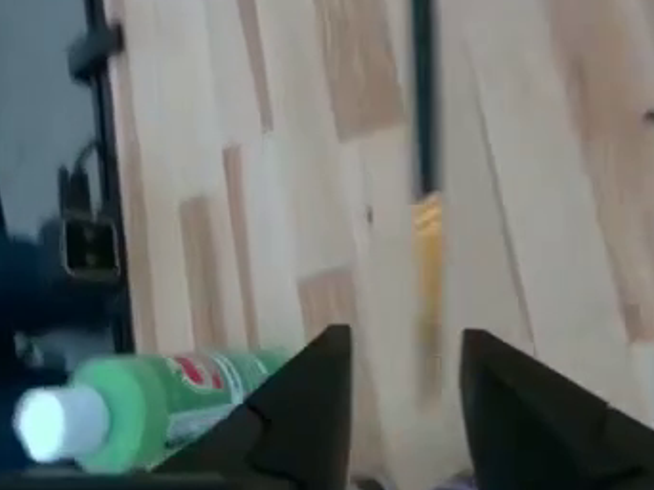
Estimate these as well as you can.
How should I move, left or right, to get my gripper in line with the bigger green bottle?
=> My answer: left.
The white bottle cap near column 64, row 416, left of the hand or right of it?
=> From what I can see, left.
Along the approach axis only, how far from the fingertips to the white bottle cap near column 64, row 416? Give it in inches.
=> Close to 4.1 inches.
What is the projected distance from the fingertips to the bigger green bottle along the approach direction? Give it in inches.
=> About 4.8 inches.
Up or down, and how much, to bring the fingers in line with the white bottle cap near column 64, row 416 in the wrist camera picture? Give it in inches.
=> A correction of 3.5 inches down.
